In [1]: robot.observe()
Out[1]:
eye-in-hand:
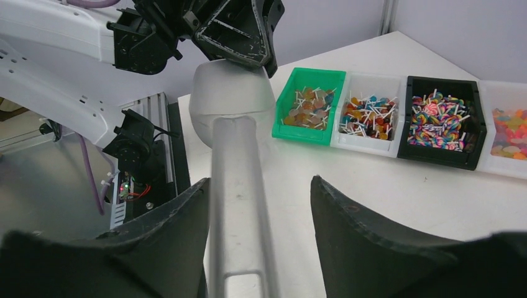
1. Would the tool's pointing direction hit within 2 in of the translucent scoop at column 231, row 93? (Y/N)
Y
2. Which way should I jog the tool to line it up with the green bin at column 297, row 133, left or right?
Right
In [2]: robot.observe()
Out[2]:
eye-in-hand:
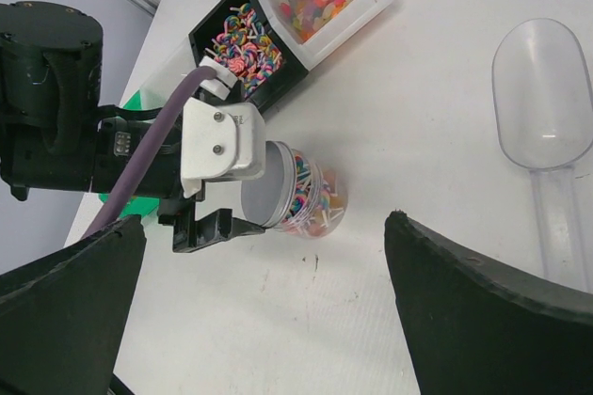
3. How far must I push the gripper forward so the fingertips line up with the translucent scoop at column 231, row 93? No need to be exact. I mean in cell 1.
~3 in
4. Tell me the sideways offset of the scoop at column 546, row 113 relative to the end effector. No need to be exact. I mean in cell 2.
Right: 8 in
